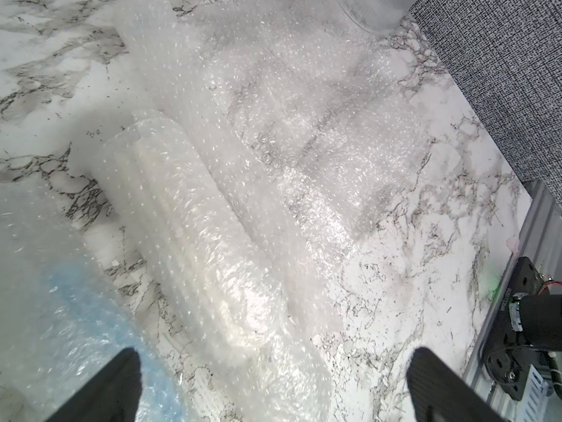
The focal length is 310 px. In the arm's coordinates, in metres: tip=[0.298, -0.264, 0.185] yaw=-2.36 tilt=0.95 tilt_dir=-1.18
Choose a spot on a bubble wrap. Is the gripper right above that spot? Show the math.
Bubble wrap: at (209, 265)
Going straight down, the gripper lands at: (166, 336)
Error right in the image ≈ 0.010 m
Error up in the image ≈ 0.041 m
Image right, in the arm's axes = (cos(yaw), sin(yaw)) = (cos(-2.36), sin(-2.36)) = (-0.710, -0.704)
Image up, in the arm's axes = (-sin(yaw), cos(yaw)) = (0.704, -0.710)
Move = error right * image right + error up * image up = 0.010 * (-0.710, -0.704) + 0.041 * (0.704, -0.710) = (0.022, -0.036) m
Target = tip + move = (0.298, -0.264) + (0.022, -0.036) = (0.320, -0.300) m
Distance to move = sqrt(0.022^2 + (-0.036)^2) = 0.042 m
Lined up (within 0.02 m)? 0.042 >= 0.02, so no
